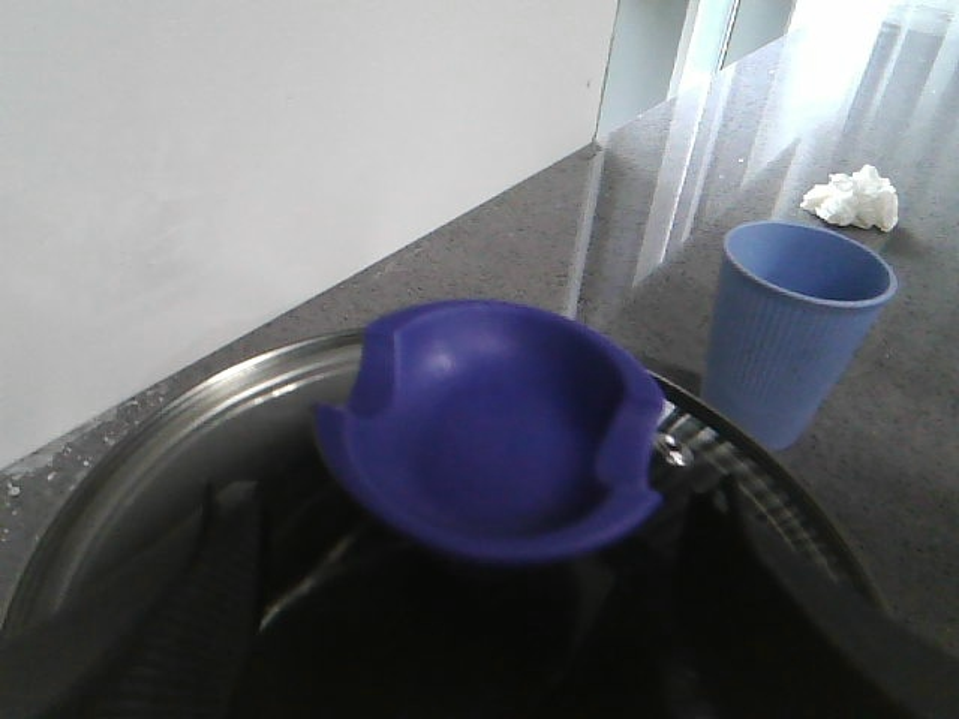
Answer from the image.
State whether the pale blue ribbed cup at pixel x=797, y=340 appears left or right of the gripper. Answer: right
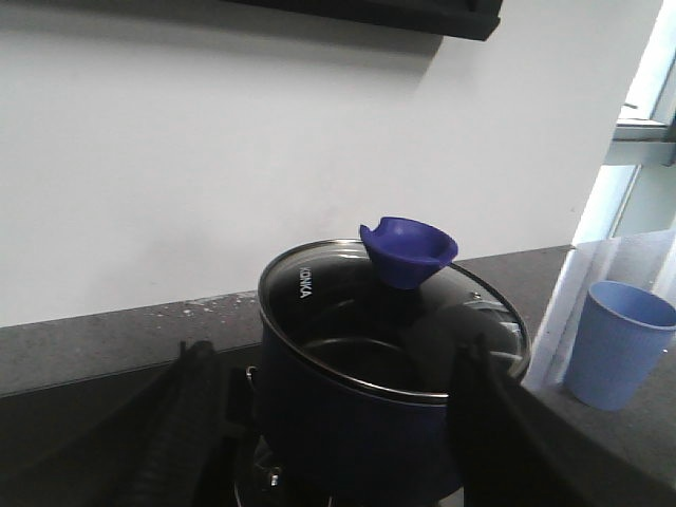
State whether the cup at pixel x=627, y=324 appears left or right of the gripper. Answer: right
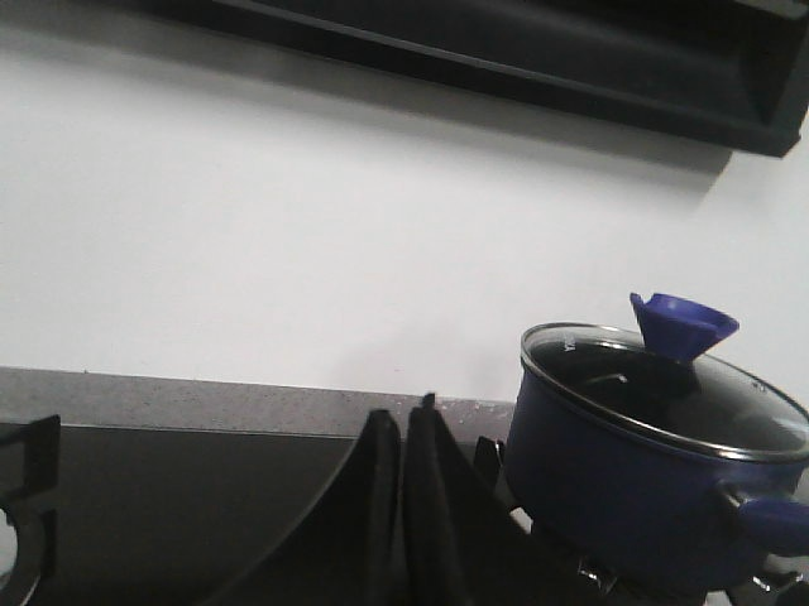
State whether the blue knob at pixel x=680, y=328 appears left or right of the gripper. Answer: right
